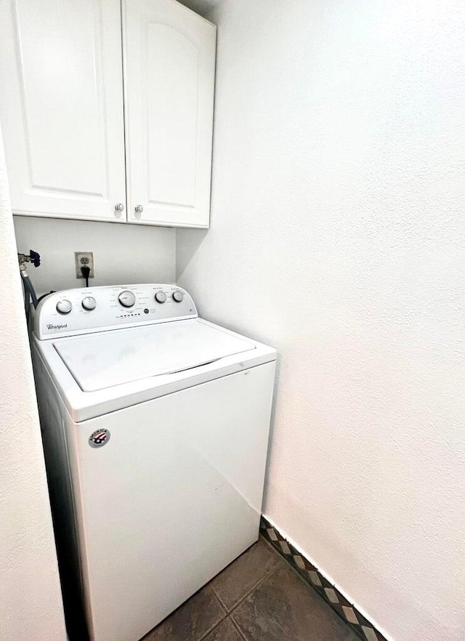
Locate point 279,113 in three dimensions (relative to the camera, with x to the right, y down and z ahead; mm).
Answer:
(167, -735, 1092)

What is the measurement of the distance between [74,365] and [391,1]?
1301 millimetres

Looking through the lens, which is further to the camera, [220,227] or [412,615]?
[220,227]

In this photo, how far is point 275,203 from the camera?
1.16m

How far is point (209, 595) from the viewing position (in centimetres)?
118

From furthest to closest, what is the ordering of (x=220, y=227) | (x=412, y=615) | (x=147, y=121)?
(x=220, y=227) → (x=147, y=121) → (x=412, y=615)

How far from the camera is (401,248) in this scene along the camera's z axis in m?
0.84

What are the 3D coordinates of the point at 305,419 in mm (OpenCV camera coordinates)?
(278, 377, 1168)

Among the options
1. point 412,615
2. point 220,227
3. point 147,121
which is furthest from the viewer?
point 220,227

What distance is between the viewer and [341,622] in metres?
1.11

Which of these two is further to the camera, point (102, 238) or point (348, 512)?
point (102, 238)

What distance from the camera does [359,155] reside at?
899 millimetres

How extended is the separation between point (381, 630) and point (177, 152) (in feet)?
6.19

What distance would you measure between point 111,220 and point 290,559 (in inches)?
62.1

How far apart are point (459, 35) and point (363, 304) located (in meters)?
0.66

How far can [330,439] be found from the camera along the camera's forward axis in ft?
3.58

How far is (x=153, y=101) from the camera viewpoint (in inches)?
45.5

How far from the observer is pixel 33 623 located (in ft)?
2.52

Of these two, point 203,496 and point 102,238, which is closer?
point 203,496

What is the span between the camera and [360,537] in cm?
104

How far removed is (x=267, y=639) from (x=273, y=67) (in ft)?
6.55

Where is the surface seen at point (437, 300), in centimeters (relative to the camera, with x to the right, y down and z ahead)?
(53, -5, 79)

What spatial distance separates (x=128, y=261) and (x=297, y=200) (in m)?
0.92
